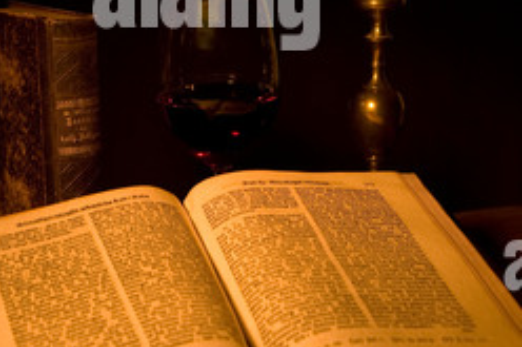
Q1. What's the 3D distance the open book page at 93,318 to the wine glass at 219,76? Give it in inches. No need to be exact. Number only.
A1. 10

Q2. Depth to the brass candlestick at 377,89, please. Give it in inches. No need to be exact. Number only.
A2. 43

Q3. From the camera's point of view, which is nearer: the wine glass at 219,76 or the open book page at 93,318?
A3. open book page

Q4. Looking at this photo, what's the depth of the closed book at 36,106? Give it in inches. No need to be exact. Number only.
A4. 41

